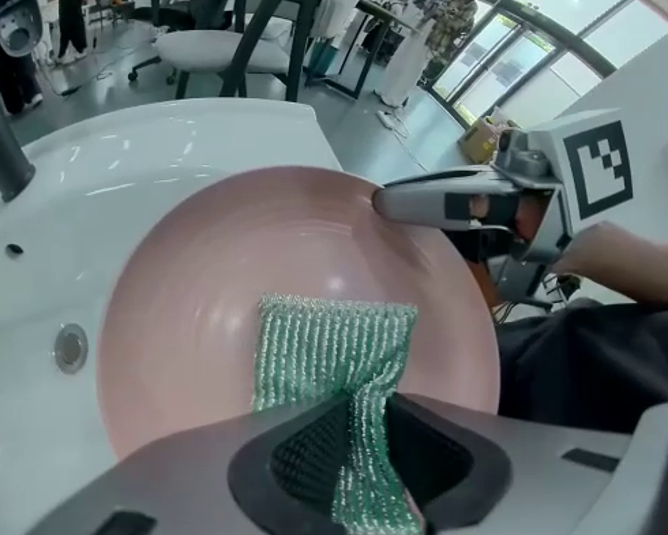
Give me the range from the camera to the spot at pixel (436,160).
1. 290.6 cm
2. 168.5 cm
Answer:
2. 168.5 cm
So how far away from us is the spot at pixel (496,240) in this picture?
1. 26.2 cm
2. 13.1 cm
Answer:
2. 13.1 cm
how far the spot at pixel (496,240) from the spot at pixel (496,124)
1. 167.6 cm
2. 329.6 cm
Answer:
2. 329.6 cm
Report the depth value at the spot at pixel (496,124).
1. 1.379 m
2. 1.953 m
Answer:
2. 1.953 m
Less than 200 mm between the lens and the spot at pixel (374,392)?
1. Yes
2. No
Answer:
1. Yes
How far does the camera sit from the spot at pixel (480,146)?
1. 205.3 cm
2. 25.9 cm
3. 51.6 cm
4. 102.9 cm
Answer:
1. 205.3 cm
